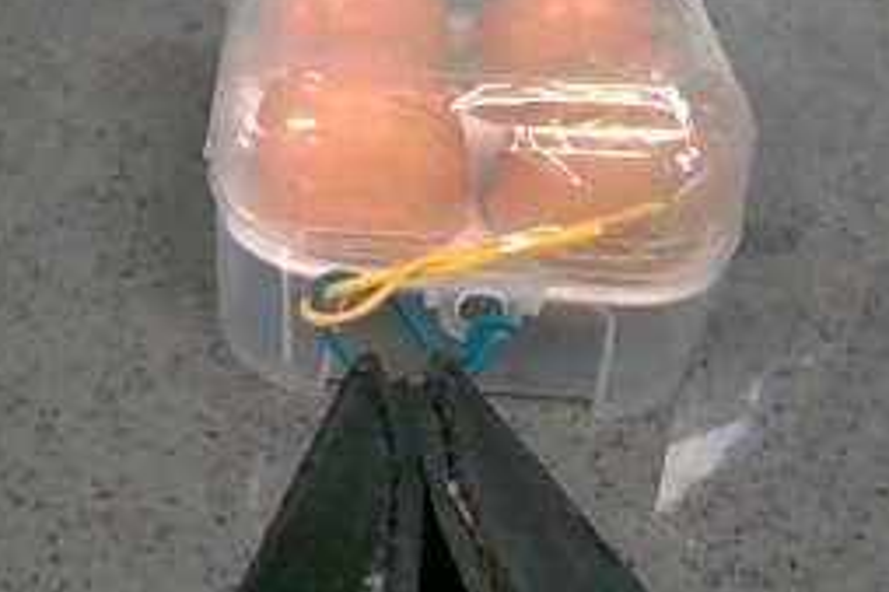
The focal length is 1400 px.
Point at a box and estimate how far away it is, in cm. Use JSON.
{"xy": [474, 89], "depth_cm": 25.5}
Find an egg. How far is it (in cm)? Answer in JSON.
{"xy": [348, 159], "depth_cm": 24.6}
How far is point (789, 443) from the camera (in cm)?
26.0
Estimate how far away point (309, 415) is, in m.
0.26
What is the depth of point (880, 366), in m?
0.28
